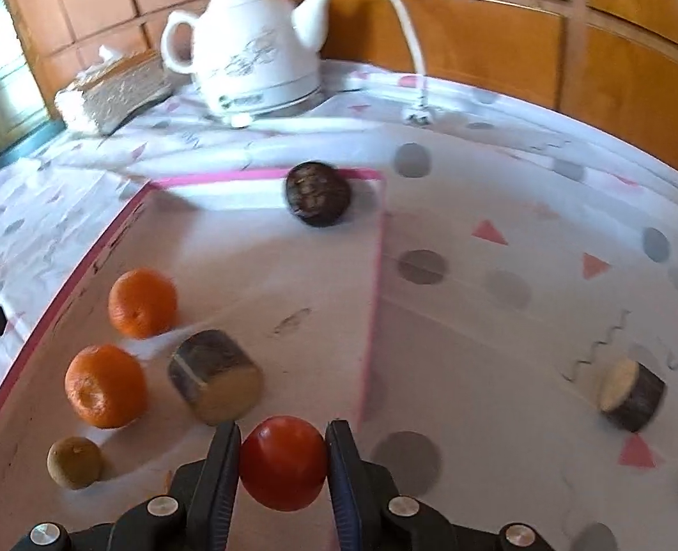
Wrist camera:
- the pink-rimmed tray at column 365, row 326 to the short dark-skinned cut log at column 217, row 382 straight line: 3 in
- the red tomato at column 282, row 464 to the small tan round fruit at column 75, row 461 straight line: 4 in
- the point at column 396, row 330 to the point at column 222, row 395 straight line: 4 in
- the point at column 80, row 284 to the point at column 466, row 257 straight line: 10 in
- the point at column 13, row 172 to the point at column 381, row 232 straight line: 26 in
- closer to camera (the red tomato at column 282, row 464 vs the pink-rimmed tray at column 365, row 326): the red tomato
